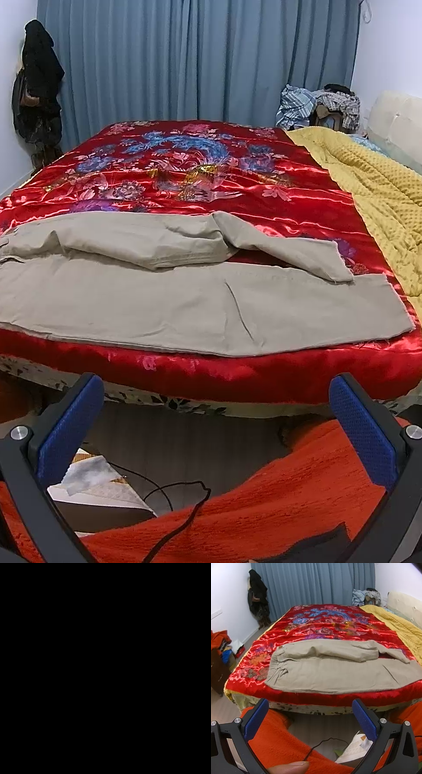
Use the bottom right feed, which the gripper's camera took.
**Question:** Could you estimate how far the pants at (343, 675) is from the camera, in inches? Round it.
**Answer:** 16 inches

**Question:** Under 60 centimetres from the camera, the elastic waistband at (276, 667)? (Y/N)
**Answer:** Y

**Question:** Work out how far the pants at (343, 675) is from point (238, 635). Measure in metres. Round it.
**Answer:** 2.31 metres

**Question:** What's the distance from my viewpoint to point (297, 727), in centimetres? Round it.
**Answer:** 67 centimetres

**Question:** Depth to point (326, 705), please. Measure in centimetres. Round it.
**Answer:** 37 centimetres

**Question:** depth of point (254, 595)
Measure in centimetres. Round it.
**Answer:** 153 centimetres

